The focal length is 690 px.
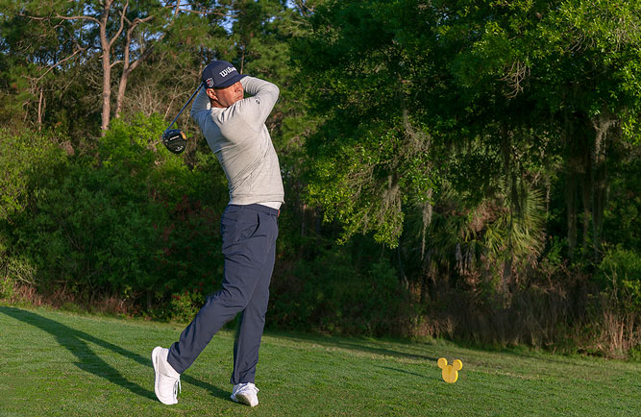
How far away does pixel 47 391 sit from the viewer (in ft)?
13.6

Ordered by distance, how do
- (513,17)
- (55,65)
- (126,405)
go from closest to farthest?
(126,405) → (513,17) → (55,65)

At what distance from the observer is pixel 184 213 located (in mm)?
23016

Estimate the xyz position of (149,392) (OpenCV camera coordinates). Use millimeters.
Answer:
(-1066, 1147, 4277)

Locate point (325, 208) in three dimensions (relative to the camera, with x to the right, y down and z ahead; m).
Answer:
(0.09, 0.01, 13.43)

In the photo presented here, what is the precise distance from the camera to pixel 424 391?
5.20 metres

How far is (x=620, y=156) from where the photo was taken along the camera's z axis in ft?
45.8

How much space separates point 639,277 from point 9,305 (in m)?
14.8

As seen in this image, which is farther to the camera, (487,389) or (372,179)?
(372,179)

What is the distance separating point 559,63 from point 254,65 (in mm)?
18462

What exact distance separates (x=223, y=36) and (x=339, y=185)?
753 inches

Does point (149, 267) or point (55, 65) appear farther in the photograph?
point (55, 65)

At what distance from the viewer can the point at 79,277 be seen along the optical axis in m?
19.4

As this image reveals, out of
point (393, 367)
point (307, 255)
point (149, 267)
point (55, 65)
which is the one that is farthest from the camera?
point (55, 65)

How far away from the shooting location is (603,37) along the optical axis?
9.77 meters

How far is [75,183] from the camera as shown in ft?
65.9

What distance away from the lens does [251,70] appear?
28.1 meters

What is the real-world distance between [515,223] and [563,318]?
4.75m

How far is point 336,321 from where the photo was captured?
20.2m

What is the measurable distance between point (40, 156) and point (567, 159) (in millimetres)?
15315

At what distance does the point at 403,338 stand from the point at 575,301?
5484 mm

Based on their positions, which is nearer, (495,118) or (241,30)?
(495,118)

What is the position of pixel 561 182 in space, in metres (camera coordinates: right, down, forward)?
(7.38, -0.81, 21.00)
